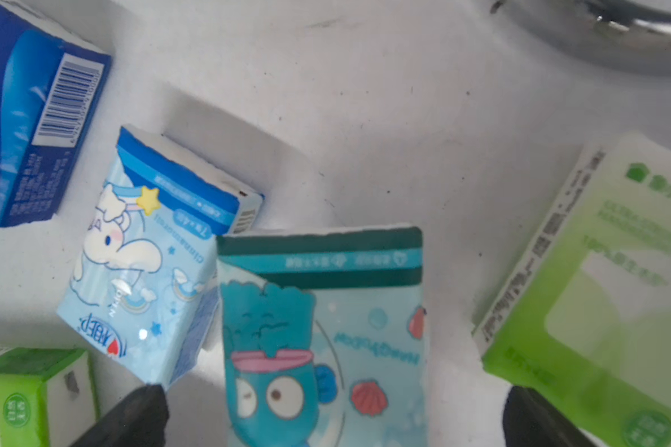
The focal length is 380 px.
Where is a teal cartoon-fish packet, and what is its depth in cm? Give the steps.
Location: (323, 352)
Edges: (224, 387), (425, 378)
Span in pixels = √((425 − 224)² + (387 − 378)²) = 201 px
True span ≈ 4.9 cm
Distance = focal length × true span / span in pixels = 380 × 4.9 / 201 = 9.3 cm
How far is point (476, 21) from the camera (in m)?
0.13
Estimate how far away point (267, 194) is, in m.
0.15
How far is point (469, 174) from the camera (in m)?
0.13
